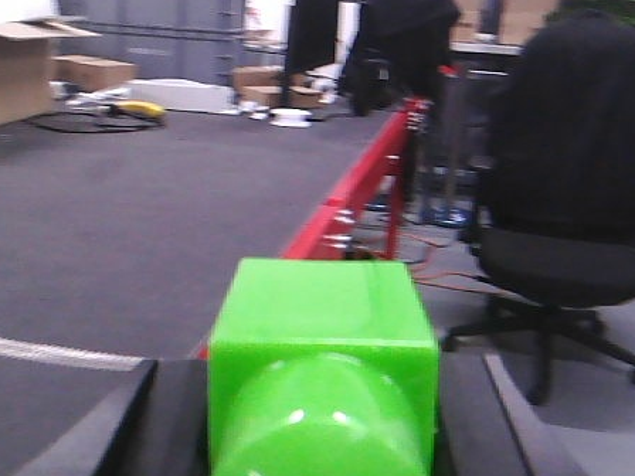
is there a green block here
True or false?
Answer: True
